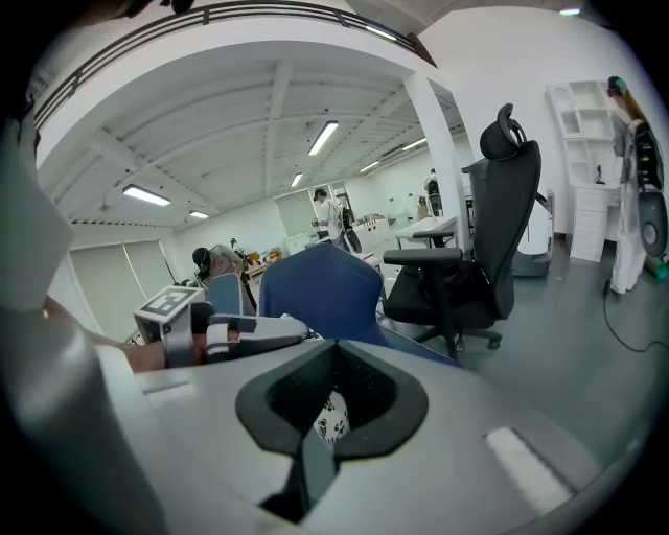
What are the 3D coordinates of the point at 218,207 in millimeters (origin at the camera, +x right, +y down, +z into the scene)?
(-3988, -1949, 4415)

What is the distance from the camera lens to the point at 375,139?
352.6 cm

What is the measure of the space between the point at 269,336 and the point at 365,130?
415.4 centimetres

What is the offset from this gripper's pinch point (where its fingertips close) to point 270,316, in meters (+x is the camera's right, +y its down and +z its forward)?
(-0.173, 0.084, 0.287)

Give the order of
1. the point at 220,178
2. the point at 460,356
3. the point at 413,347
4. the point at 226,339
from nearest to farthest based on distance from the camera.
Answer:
the point at 226,339, the point at 413,347, the point at 460,356, the point at 220,178

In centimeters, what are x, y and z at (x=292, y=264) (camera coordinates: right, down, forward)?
(-13.9, -0.1, 47.5)

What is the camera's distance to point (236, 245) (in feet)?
16.345

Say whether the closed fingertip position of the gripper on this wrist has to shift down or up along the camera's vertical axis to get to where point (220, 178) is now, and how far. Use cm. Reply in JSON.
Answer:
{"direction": "up", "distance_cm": 203.3}

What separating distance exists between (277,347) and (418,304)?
1.955ft

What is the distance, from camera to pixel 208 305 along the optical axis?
13.7 cm

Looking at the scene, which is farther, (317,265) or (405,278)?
(405,278)

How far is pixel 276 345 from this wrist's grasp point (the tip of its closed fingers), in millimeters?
82

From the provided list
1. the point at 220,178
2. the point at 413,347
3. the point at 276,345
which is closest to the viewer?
the point at 276,345

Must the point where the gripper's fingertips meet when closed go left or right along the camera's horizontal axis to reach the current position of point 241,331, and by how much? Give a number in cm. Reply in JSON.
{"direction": "left", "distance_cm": 9.0}

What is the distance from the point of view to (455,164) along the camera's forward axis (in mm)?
1355

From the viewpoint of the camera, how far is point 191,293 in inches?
5.30

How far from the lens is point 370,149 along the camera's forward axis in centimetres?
420.3

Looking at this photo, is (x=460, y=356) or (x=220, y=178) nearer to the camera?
(x=460, y=356)

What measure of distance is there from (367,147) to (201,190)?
15.113 ft

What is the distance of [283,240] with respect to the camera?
5.567 m

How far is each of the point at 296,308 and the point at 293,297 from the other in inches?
1.36

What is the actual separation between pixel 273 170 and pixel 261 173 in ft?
1.054

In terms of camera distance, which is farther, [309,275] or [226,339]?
[309,275]

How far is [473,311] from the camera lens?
0.464 metres

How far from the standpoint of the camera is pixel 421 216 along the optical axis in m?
4.465

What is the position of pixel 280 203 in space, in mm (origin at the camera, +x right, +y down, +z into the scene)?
(-2047, -2238, 5298)

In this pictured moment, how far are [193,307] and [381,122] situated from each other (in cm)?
417.5
